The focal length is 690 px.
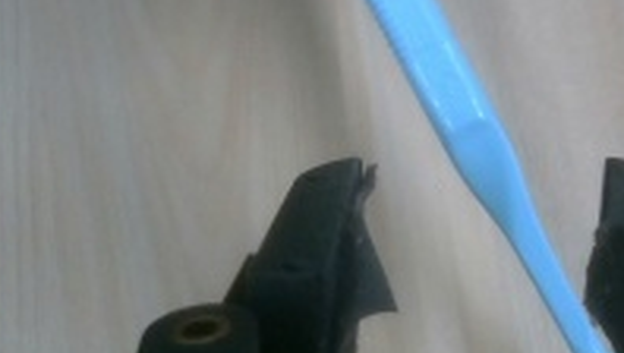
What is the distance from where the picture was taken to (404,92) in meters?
0.195

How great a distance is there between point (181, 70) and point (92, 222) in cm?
4.8

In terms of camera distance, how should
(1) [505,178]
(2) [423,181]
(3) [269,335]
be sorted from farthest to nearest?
(2) [423,181] > (1) [505,178] > (3) [269,335]

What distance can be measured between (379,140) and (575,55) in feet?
0.208

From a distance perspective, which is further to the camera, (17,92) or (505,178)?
(17,92)

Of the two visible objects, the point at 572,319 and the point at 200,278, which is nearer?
the point at 572,319

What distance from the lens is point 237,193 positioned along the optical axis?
19.4cm

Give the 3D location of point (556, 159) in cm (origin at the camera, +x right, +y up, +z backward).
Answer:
(7.0, 0.5, -18.8)

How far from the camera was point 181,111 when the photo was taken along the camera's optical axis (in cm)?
20.0

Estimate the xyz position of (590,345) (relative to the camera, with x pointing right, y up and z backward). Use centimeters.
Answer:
(5.6, -3.4, -13.2)

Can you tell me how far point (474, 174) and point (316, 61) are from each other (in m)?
0.080

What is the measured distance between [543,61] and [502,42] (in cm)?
1.3

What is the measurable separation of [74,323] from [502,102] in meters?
0.131

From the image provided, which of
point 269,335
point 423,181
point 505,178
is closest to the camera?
point 269,335

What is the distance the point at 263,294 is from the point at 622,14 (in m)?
0.167

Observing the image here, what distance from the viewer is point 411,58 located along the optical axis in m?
0.135

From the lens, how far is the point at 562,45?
194mm

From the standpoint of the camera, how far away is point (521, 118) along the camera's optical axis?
19.1cm

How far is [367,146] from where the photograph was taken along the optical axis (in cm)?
19.4

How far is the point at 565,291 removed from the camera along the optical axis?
13.3cm

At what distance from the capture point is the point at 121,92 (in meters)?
0.202

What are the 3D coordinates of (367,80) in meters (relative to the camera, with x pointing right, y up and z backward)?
(0.016, 0.028, -0.197)
